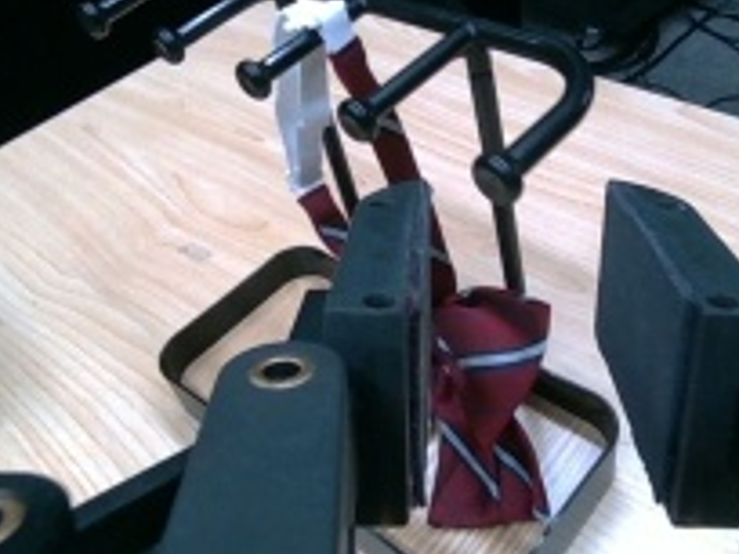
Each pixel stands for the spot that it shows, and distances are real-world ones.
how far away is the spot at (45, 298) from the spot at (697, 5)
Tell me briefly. roughly 1744 millimeters
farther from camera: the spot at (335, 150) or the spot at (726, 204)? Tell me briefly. Looks like the spot at (726, 204).
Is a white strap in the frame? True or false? True.
